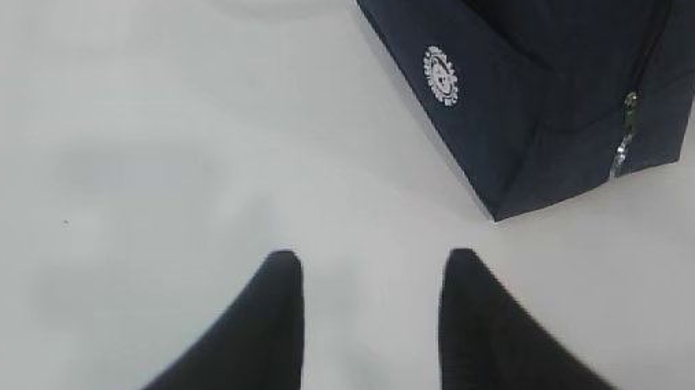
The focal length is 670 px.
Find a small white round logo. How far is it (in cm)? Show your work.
Pixel: (441, 74)
Endpoints: (429, 46), (453, 105)
Span in pixels = √((453 - 429)² + (105 - 46)²) = 64 px
Physical span ≈ 3.6 cm
Depth = focal length · physical span / span in pixels = 670 · 3.6 / 64 = 37.7 cm
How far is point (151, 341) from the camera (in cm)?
36.1
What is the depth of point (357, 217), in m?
0.398
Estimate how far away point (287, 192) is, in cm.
41.1
